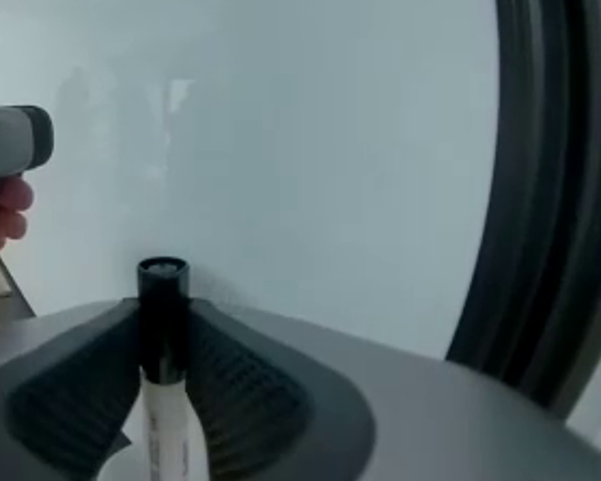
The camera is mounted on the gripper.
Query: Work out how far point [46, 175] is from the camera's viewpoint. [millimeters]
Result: Looks like 251 mm.
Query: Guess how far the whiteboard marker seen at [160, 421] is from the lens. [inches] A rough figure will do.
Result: That's 5 in.
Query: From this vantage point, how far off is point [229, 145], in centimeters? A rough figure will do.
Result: I'd say 14 cm.
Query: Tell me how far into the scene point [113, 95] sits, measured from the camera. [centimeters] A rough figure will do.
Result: 17 cm.
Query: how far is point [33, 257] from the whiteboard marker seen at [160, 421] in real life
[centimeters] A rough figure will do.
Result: My estimate is 33 cm.
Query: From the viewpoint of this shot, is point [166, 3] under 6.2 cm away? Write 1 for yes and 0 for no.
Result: 0
